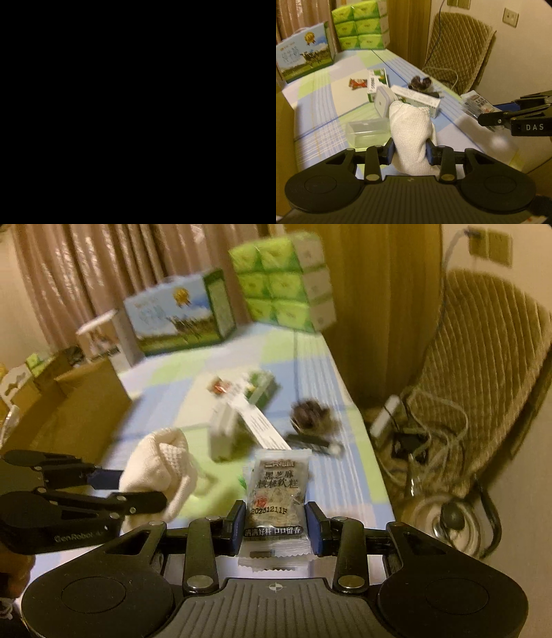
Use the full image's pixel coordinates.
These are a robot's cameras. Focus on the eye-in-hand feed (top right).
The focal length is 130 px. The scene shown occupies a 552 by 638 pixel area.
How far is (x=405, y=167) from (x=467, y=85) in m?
0.735

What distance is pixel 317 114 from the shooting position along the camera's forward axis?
11.49 inches

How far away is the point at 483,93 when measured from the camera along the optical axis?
771mm

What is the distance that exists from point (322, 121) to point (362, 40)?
442 mm

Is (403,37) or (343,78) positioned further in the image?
(403,37)

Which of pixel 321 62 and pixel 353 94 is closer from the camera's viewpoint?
pixel 353 94

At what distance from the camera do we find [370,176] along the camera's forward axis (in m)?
0.060

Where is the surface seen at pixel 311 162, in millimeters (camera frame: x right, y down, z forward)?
(-218, 118, 202)

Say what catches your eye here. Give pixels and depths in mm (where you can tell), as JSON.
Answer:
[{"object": "table", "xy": [319, 103], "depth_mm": 322}, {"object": "quilted chair", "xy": [458, 51], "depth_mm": 687}, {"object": "clear plastic box", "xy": [367, 132]}, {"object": "cow-print box", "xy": [305, 53]}, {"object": "red packet", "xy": [357, 82], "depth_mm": 359}, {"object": "white knitted pouch", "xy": [410, 127], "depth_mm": 126}]

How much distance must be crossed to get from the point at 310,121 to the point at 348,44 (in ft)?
1.520

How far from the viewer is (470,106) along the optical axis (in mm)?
177

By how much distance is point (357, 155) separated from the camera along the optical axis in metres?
0.085

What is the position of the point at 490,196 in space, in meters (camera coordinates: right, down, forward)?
(0.035, 0.038, 0.039)

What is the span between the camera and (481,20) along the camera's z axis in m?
0.518

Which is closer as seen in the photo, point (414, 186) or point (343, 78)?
point (414, 186)

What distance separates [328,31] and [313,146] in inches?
18.46

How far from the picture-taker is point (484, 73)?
697 millimetres

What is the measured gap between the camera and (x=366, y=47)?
1.817ft
